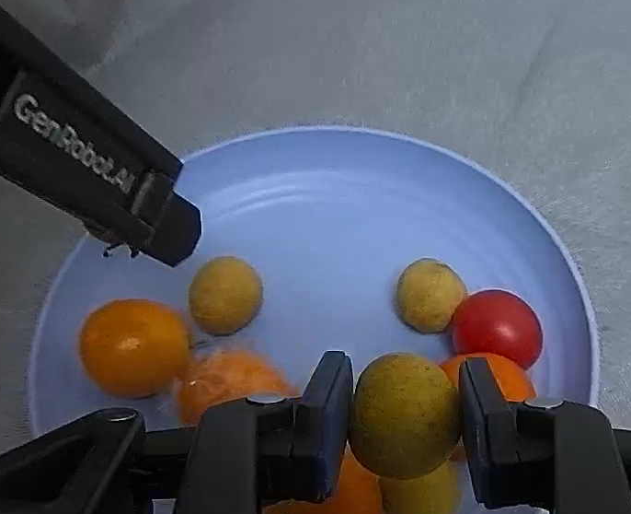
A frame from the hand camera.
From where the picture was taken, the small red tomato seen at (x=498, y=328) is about 21.6 centimeters away.
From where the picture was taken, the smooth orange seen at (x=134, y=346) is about 22.7 centimeters away.
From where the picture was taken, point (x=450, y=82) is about 33.6 centimeters away.
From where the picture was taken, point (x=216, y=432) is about 9.0 centimeters away.
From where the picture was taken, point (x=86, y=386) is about 23.9 centimeters away.
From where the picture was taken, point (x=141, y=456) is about 9.2 centimeters away.
